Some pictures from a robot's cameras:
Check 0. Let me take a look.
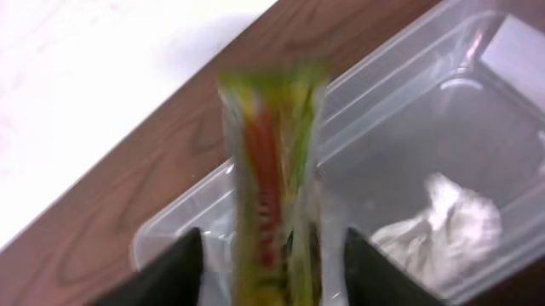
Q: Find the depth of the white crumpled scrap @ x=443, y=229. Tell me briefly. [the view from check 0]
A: Depth: 21.3 centimetres.
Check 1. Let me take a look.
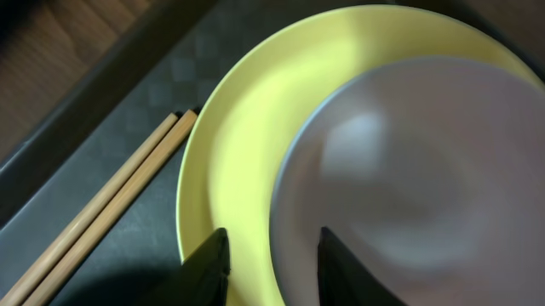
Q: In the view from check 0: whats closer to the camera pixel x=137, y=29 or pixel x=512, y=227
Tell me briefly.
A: Pixel x=512, y=227 is closer to the camera.
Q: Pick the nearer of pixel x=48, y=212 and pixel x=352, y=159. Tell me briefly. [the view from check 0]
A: Pixel x=352, y=159 is in front.
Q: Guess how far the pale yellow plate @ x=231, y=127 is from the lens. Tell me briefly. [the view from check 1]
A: 13.5 centimetres from the camera.
